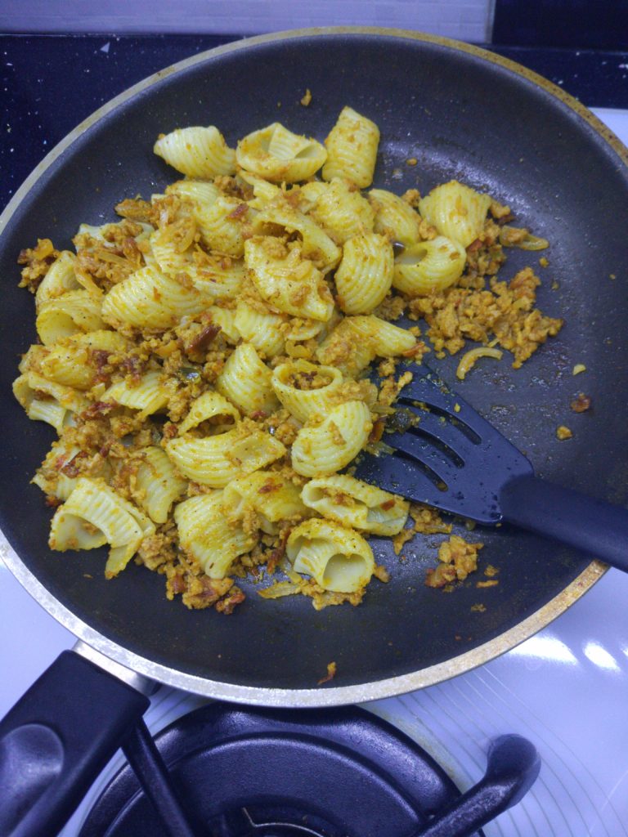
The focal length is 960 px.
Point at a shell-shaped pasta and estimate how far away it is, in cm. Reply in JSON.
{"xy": [223, 455], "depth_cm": 34.7}
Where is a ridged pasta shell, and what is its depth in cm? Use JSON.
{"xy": [280, 154], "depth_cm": 39.6}
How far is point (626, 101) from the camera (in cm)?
42.0
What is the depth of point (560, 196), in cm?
38.9
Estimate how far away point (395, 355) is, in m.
0.370
